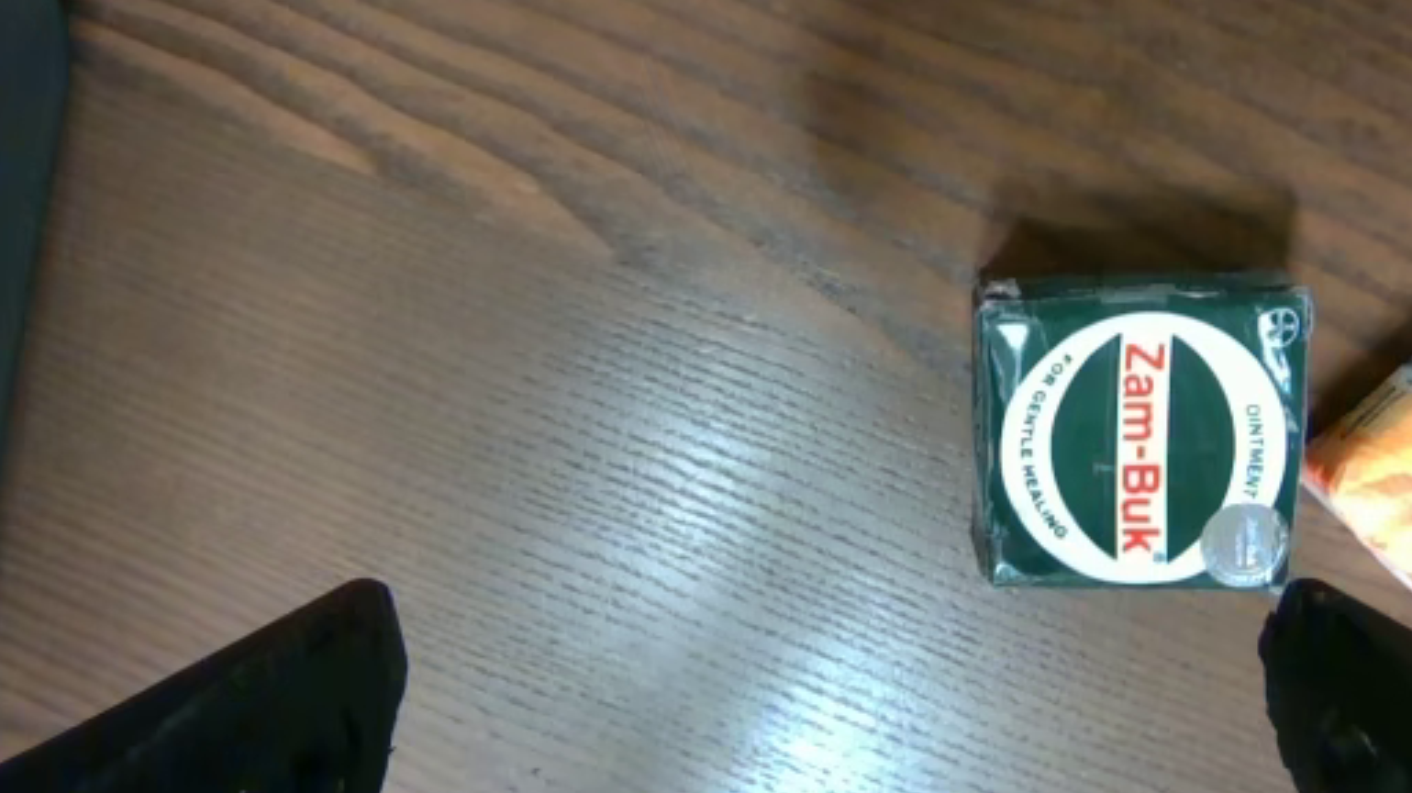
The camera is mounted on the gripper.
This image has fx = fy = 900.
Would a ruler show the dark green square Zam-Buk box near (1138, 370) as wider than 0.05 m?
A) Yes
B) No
A
